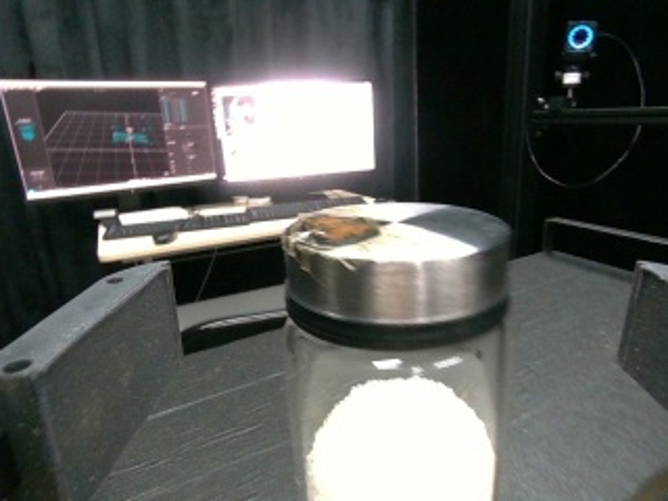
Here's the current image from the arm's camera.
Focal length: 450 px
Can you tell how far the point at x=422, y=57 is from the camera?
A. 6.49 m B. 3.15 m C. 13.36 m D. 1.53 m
D. 1.53 m
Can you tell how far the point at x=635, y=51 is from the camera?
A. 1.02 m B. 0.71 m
A. 1.02 m
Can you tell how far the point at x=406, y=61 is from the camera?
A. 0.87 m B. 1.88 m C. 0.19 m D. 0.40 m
B. 1.88 m
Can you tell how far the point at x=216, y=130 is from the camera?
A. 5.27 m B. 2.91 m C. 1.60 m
C. 1.60 m
